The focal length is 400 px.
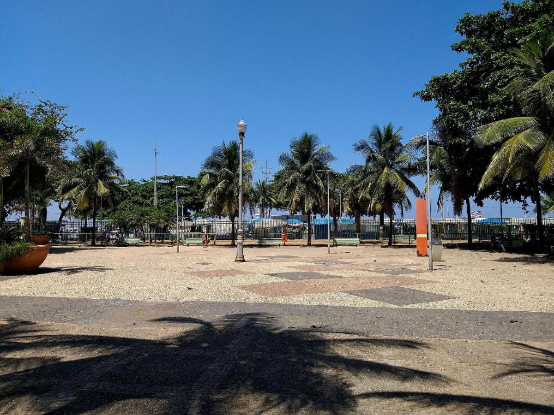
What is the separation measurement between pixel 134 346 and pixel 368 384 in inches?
123

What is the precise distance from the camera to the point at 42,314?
7.18 meters

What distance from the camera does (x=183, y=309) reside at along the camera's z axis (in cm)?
775

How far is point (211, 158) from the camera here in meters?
34.0

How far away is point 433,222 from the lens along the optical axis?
49.2 m

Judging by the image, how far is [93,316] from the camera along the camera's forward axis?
7098 millimetres

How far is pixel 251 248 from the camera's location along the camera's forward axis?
31.3m

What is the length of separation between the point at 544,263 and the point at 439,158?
1268 centimetres

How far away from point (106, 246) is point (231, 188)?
12.5 metres

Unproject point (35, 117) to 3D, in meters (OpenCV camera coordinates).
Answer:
(-16.02, -5.99, 26.31)

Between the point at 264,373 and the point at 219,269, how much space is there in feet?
35.5

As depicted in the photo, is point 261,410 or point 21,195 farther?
point 21,195

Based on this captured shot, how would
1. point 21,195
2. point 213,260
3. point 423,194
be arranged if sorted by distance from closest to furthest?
point 213,260 → point 21,195 → point 423,194

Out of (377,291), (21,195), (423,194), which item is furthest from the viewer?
(423,194)

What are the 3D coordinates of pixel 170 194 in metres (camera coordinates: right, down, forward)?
(-15.83, -1.89, 58.97)

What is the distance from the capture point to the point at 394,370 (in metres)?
4.36

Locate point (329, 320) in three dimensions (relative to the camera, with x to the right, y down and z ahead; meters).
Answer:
(0.90, 1.94, 6.81)

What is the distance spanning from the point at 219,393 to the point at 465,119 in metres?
25.7

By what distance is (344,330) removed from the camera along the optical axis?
6.11m

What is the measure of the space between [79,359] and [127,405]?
1.54 m

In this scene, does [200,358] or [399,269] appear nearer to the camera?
[200,358]

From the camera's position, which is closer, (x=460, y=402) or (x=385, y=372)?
(x=460, y=402)

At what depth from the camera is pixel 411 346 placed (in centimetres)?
531
